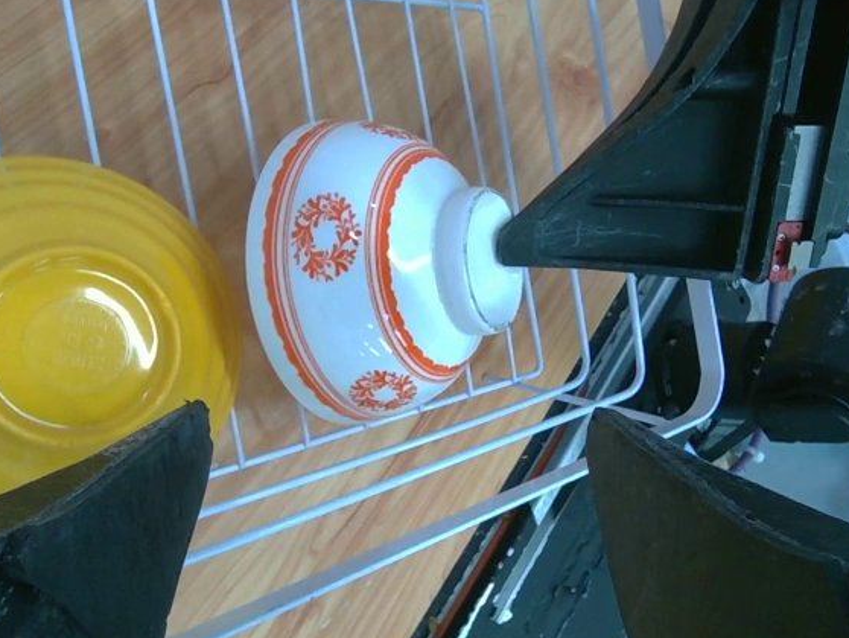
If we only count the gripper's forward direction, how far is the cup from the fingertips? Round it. 6 cm
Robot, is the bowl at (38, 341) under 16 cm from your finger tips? yes
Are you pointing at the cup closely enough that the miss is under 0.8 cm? no
